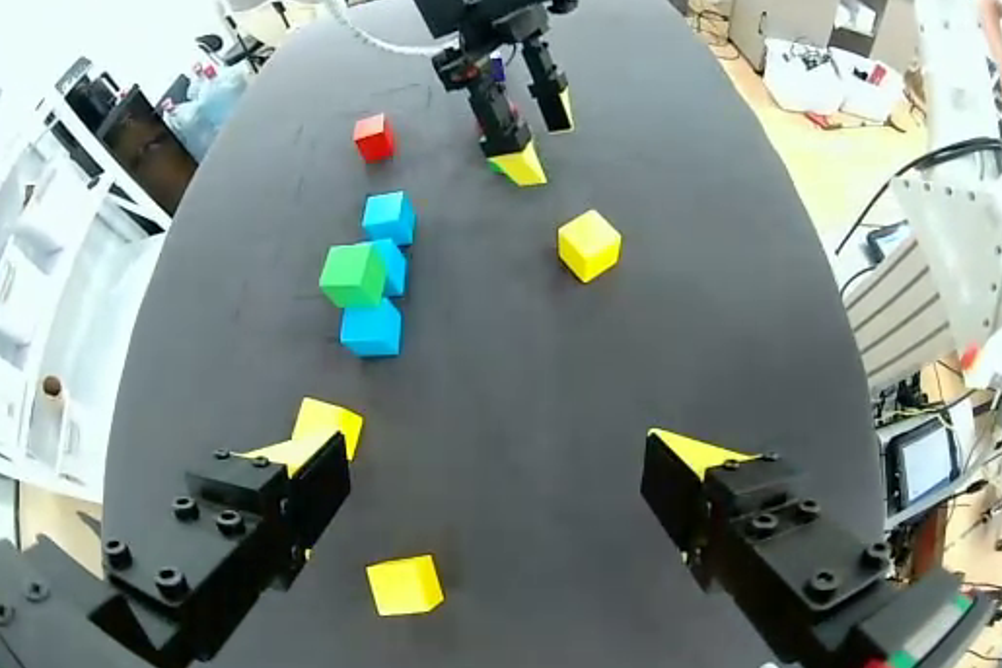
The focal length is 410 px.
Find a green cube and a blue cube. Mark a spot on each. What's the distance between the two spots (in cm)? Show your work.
Green cube: pixel (351, 281), depth ≈ 23.3 cm
Blue cube: pixel (368, 330), depth ≈ 24.8 cm
Offset across the image ≈ 3.1 cm
Depth offset = 24.8 - 23.3 = 1.5 cm
Straight-line distance = sqrt(offset across the image^2 + depth offset^2) = sqrt(3.1^2 + 1.5^2) = 3.4 cm
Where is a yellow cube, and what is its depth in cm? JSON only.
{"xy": [403, 583], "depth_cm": 17.2}
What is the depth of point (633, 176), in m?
0.314
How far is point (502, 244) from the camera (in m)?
0.300
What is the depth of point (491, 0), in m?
0.191
